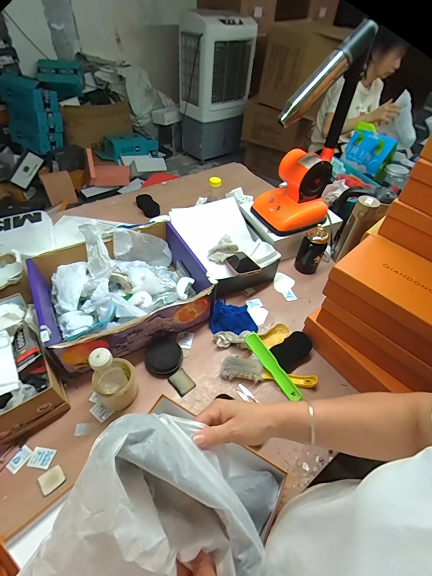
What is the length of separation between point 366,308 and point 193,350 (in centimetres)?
43.0

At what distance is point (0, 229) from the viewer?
1.001 meters

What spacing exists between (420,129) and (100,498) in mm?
2603

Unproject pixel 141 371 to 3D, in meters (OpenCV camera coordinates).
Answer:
(-0.184, 0.205, 0.721)

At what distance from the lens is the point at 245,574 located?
29.5 centimetres

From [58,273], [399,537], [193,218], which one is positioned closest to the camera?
[399,537]

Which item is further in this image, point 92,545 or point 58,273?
point 58,273

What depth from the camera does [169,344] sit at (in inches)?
29.64

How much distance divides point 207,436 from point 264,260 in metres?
0.608

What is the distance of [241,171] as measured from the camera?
1.413 m

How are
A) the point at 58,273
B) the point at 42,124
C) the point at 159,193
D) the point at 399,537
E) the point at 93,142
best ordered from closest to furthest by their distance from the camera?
the point at 399,537, the point at 58,273, the point at 159,193, the point at 42,124, the point at 93,142

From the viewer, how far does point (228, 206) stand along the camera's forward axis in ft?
3.346

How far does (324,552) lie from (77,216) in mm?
1202

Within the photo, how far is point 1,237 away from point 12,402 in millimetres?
603

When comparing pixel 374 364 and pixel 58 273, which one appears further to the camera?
pixel 58 273

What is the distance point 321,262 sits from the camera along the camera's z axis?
41.08 inches

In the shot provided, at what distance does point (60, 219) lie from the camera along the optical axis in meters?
1.096

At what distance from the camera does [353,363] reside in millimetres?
710

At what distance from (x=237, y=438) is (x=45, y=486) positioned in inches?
17.37

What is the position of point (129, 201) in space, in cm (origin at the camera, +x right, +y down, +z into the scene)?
(-34.8, -34.8, 117.5)

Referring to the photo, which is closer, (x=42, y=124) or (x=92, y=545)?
(x=92, y=545)

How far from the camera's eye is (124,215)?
46.19 inches

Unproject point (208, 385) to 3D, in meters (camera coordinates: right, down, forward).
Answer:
(-0.019, 0.239, 0.714)
